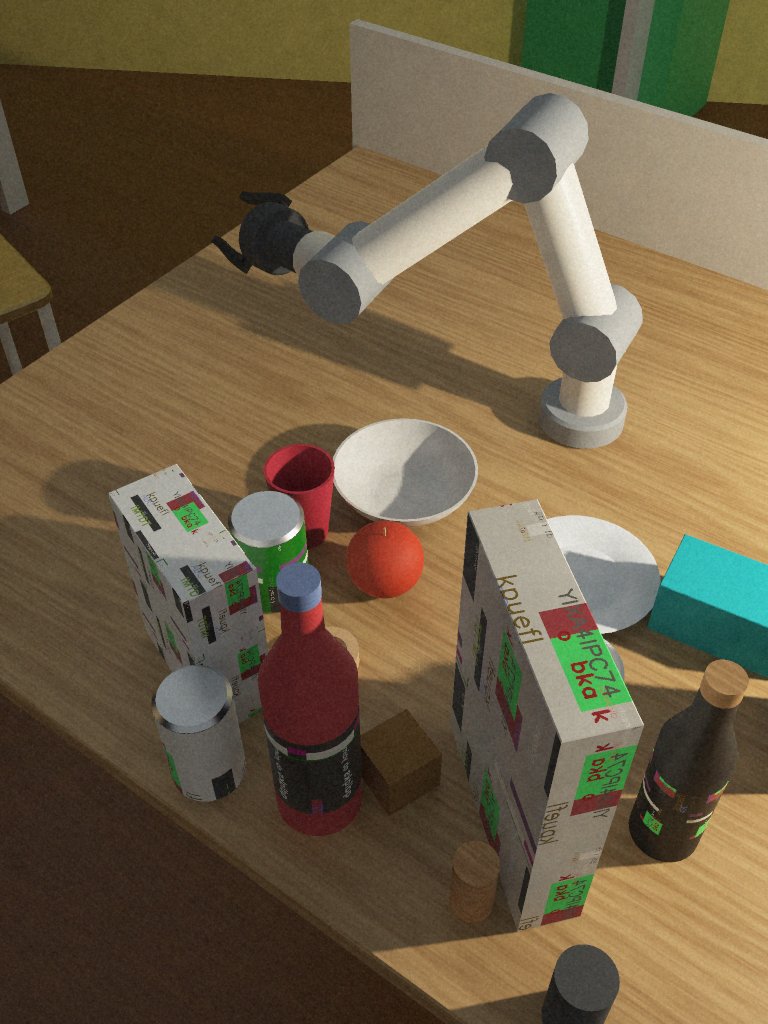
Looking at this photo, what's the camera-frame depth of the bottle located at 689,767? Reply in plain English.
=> The camera is separated from the bottle located at 689,767 by 30.8 inches.
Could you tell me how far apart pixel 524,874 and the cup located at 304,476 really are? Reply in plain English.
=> A string stretched from pixel 524,874 to the cup located at 304,476 would measure 19.5 inches.
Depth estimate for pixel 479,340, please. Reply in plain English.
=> Pixel 479,340 has a depth from the camera of 54.1 inches.
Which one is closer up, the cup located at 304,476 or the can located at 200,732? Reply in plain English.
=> Depth-wise, of the cup located at 304,476 and the can located at 200,732, the nearer is the can.
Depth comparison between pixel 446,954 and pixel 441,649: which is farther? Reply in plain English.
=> Between pixel 446,954 and pixel 441,649, the greater distance from the camera belongs to pixel 441,649.
